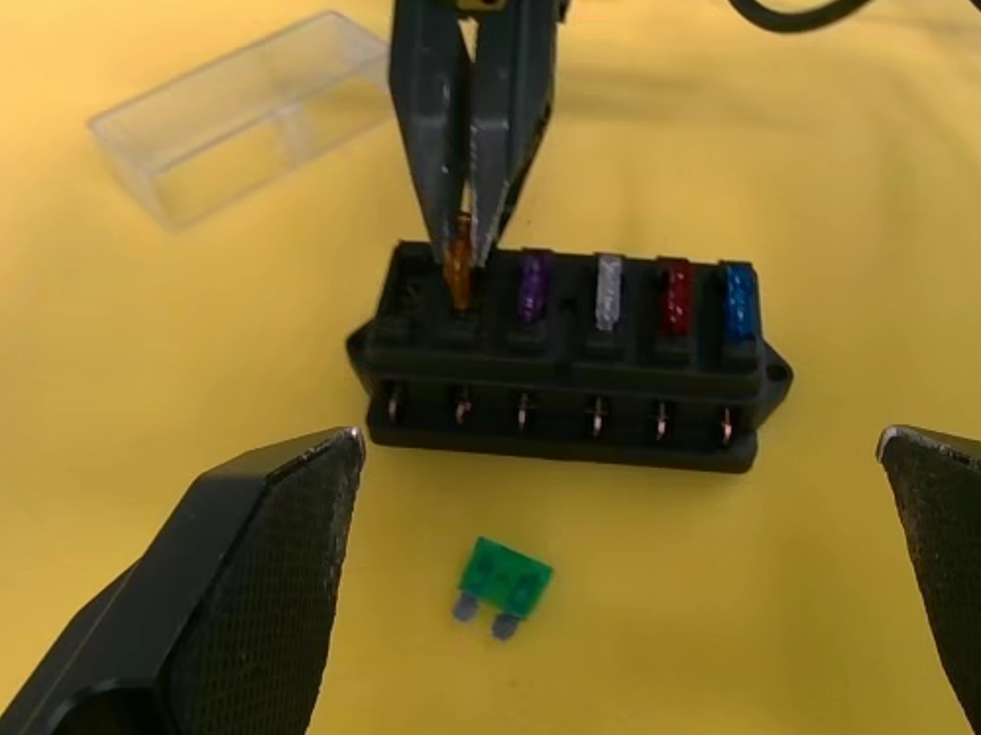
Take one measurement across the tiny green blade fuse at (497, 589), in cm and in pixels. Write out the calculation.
Real size ≈ 1.8 cm
Edges: (462, 574), (536, 607)
Apparent size = sqrt((536 - 462)^2 + (607 - 574)^2) = 81 px
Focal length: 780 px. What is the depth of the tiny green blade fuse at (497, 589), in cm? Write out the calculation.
Depth = focal length * real size / apparent size = 780 * 1.8 / 81 = 17.3 cm
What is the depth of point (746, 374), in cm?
16.9
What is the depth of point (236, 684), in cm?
6.6
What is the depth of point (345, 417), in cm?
20.0
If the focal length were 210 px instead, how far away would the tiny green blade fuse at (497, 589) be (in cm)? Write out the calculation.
Depth = focal length * real size / apparent size = 210 * 1.8 / 81 = 4.7 cm
